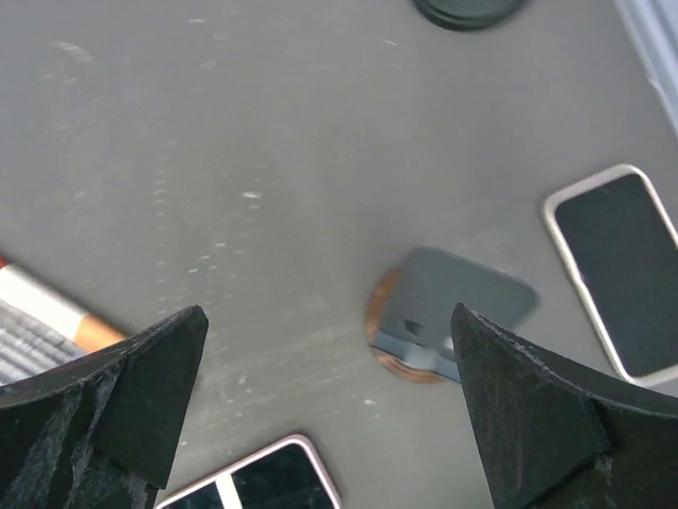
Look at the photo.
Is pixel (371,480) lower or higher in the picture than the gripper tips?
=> lower
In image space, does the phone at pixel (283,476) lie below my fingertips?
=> yes
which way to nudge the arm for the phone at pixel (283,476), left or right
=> left
